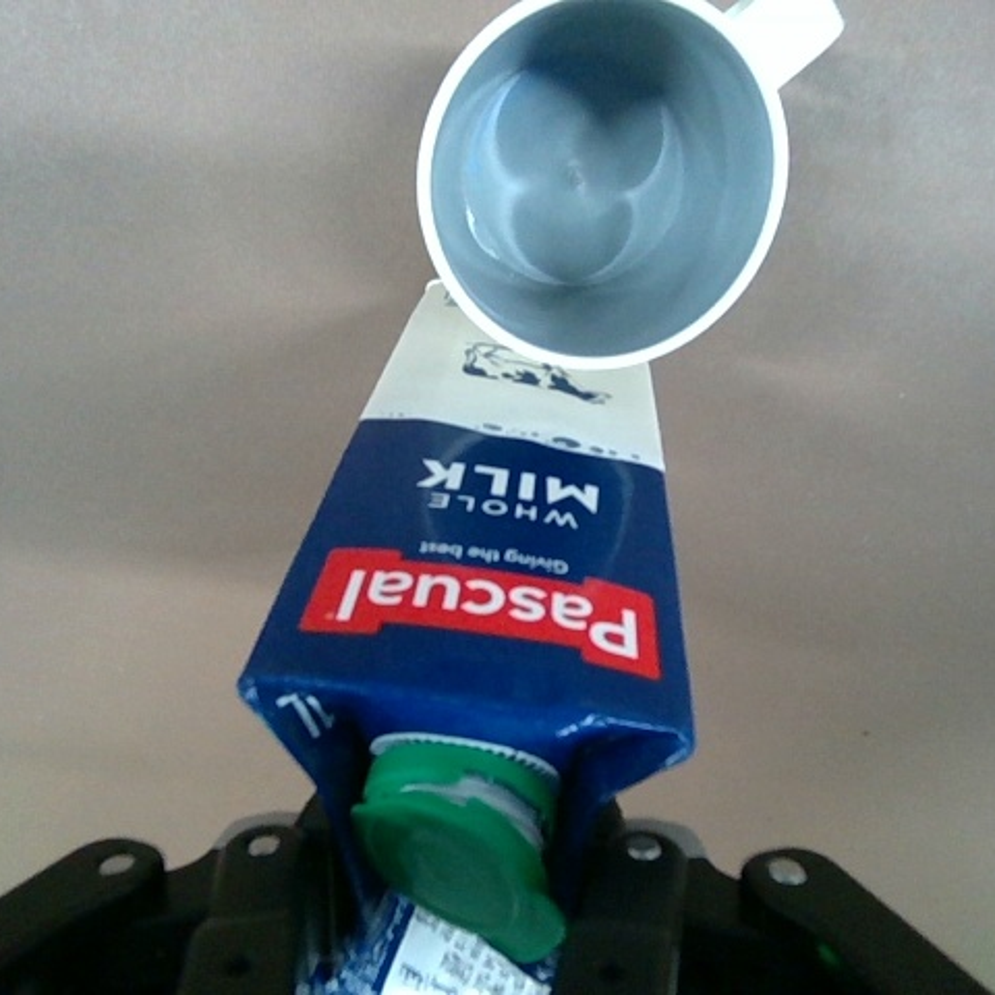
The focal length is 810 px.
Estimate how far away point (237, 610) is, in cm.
33.2
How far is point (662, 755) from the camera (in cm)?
11.0
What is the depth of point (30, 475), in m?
0.31
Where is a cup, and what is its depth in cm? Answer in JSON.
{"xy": [606, 144], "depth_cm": 24.4}
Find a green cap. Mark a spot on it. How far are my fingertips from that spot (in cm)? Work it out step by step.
Where the fingertips would meet: at (472, 810), depth ≈ 16.4 cm
Green cap: at (455, 817), depth ≈ 10.7 cm
Forward = object depth - fingertip depth = 10.7 - 16.4 = -5.7 cm
Right of the fingertips ≈ 0.1 cm
Down from the fingertips ≈ -2.1 cm
Distance = √(forward² + right² + down²) = √((-5.7)² + 0.1² + (-2.1)²) = 6.1 cm
